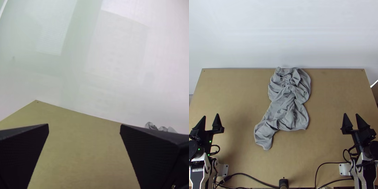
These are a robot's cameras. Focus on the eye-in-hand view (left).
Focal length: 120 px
**Need to know the nearer one: the spot at pixel (148,140) or the spot at pixel (133,34).
[1] the spot at pixel (133,34) [2] the spot at pixel (148,140)**
[2] the spot at pixel (148,140)

**Tell me: the spot at pixel (111,144) or the spot at pixel (40,158), which is nearer the camera?
[1] the spot at pixel (111,144) [2] the spot at pixel (40,158)**
[2] the spot at pixel (40,158)

**How far does the camera sit from the spot at pixel (45,63)?
[1] 31 centimeters [2] 166 centimeters [3] 54 centimeters [4] 94 centimeters**
[3] 54 centimeters

**depth of the spot at pixel (135,47) relative to the spot at pixel (66,178), how much more
[1] 35 centimeters [2] 19 centimeters**
[1] 35 centimeters

**How far from the spot at pixel (45,63) is the spot at pixel (148,140)?
[1] 57 centimeters [2] 125 centimeters [3] 12 centimeters [4] 26 centimeters**
[1] 57 centimeters

**What is the true 3D distance from the spot at pixel (40,158) to the spot at pixel (135,47)?
[1] 84 centimeters [2] 59 centimeters**
[2] 59 centimeters

